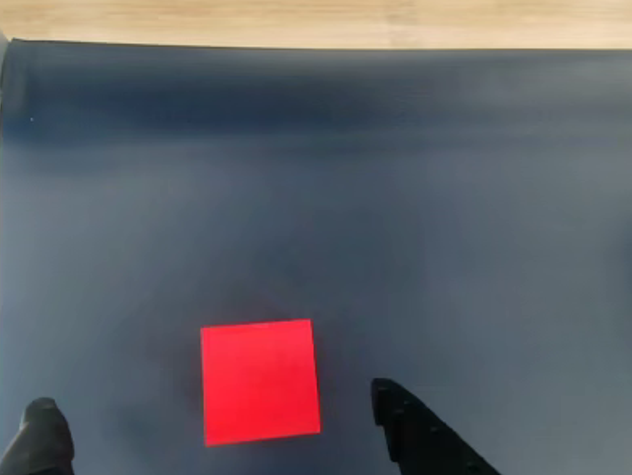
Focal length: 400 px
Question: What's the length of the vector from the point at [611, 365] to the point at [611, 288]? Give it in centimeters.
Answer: 3.3 centimeters.

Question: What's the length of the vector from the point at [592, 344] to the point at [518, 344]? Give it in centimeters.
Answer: 3.3 centimeters.

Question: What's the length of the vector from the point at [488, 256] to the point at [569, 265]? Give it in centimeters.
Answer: 3.7 centimeters.

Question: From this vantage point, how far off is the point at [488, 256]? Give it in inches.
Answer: 6.8 inches.

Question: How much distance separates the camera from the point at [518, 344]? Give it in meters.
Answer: 0.165 meters.

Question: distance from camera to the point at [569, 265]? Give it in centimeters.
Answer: 17.6 centimeters.

